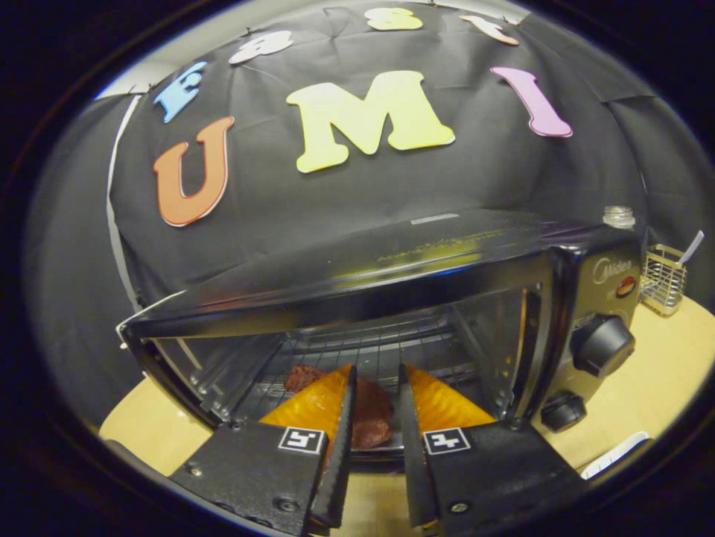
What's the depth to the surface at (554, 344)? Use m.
Approximately 0.07 metres

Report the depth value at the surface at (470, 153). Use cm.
Approximately 42 centimetres

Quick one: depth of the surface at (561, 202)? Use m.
Approximately 0.40 metres

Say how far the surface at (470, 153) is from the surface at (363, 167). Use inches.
Approximately 9 inches

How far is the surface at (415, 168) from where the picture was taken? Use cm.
Approximately 44 centimetres

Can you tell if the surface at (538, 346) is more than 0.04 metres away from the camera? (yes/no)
Yes

